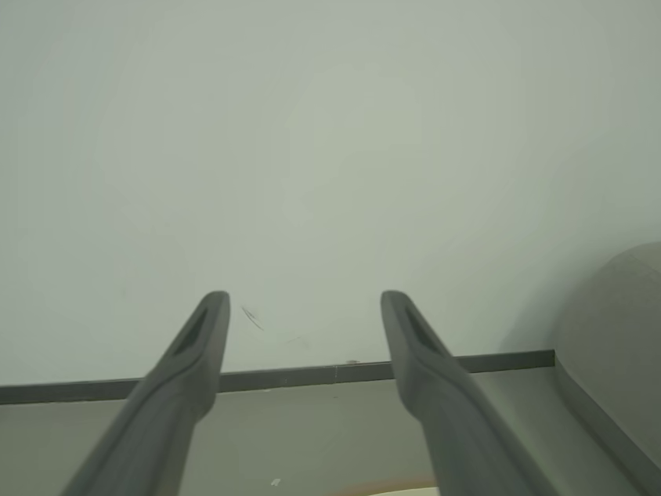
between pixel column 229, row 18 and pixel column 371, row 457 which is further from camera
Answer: Pixel column 371, row 457 sits farther back.
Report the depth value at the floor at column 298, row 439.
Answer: 63.7 cm, roughly.
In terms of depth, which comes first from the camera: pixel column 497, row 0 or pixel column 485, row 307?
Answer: Pixel column 497, row 0 is nearer the lens.
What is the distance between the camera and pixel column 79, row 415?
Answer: Depth: 64.1 cm.
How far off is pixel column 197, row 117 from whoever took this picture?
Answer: Depth: 50.1 cm.
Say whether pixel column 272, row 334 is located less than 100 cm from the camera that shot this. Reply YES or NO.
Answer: YES
